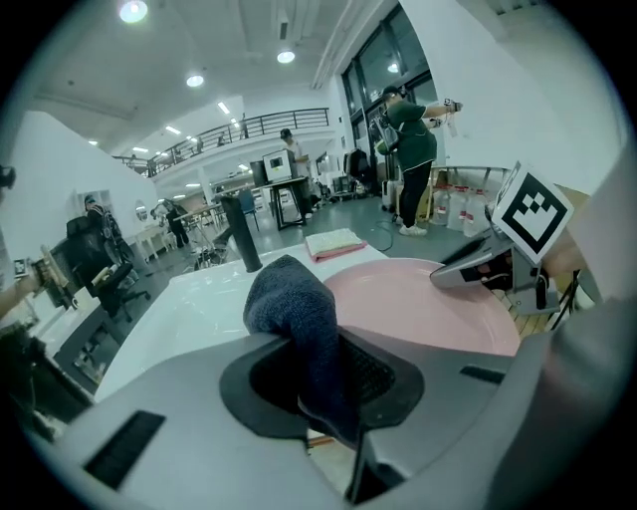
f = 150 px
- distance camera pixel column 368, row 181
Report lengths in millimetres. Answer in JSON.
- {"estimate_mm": 3799}
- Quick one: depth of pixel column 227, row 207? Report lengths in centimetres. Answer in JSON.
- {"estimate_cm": 28.7}
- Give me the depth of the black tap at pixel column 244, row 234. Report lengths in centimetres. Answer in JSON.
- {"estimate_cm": 32.5}
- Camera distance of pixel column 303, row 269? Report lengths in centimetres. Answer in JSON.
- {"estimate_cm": 11.4}
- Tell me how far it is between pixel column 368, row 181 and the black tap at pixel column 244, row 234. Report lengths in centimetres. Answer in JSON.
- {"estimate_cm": 426.9}
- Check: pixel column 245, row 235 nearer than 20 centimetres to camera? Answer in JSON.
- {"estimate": false}
